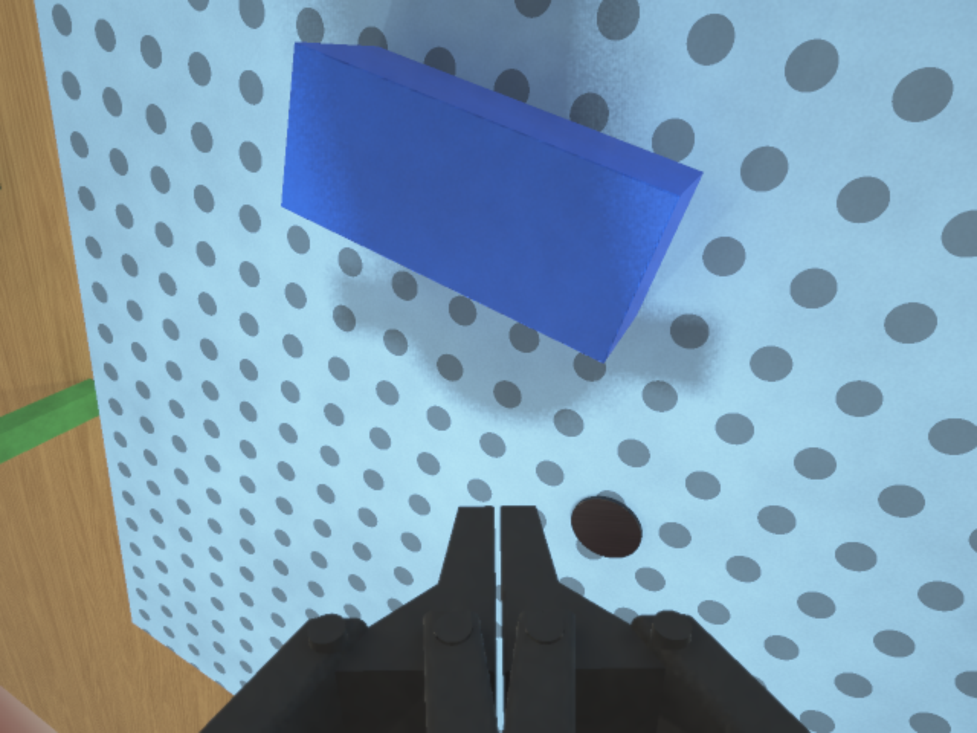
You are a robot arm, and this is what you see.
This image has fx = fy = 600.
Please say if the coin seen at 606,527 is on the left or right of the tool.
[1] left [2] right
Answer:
[2]
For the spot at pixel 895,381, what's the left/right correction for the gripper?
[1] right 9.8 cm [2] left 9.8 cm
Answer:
[1]
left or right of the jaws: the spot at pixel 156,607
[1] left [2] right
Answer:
[1]
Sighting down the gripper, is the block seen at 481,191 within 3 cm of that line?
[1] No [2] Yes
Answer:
[1]
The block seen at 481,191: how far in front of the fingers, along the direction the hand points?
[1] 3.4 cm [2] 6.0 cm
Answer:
[2]
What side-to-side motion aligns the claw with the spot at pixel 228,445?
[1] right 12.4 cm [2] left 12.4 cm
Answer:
[2]
